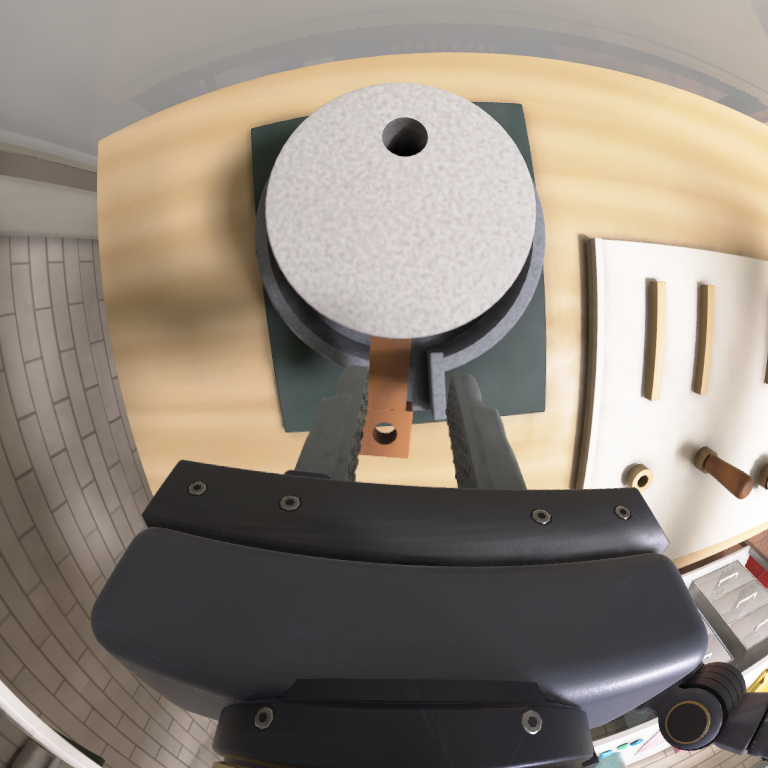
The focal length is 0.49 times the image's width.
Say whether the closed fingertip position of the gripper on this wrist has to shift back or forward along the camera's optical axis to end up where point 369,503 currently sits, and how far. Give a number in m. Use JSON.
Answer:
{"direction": "back", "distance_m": 0.092}

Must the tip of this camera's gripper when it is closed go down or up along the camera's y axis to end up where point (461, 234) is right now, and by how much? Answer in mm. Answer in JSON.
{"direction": "up", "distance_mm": 71}

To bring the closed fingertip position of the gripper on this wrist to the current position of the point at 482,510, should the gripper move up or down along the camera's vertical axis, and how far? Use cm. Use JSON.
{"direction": "down", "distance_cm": 2.3}

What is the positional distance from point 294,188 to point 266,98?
0.633ft

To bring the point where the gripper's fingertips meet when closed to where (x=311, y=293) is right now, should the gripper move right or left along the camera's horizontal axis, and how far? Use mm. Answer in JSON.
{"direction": "left", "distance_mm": 45}

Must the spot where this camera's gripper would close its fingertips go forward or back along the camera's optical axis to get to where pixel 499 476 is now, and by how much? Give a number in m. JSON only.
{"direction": "back", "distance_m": 0.066}

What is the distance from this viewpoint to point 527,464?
1.080ft

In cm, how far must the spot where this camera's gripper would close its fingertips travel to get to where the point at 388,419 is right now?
3.8

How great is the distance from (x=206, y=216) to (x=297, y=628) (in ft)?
1.08

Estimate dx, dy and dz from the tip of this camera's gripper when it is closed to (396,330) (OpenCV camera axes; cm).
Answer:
(-0.5, -2.7, 1.0)

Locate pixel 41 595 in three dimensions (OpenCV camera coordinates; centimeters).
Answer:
(-76.0, 46.9, 48.8)

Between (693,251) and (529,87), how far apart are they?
0.22 metres

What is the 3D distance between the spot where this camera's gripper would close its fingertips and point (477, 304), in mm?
52

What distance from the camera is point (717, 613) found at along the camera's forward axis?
3.008 ft

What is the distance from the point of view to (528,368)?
298 mm

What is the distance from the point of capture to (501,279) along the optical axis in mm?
165

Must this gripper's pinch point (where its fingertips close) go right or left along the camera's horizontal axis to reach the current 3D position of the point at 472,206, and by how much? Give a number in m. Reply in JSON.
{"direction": "right", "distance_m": 0.030}

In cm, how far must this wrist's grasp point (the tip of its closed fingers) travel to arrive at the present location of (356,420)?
4.7

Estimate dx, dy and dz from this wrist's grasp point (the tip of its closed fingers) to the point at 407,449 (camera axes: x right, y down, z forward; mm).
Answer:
(2, 33, 38)

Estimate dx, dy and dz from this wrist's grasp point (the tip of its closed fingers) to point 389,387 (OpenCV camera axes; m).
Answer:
(-0.008, -0.001, 0.028)
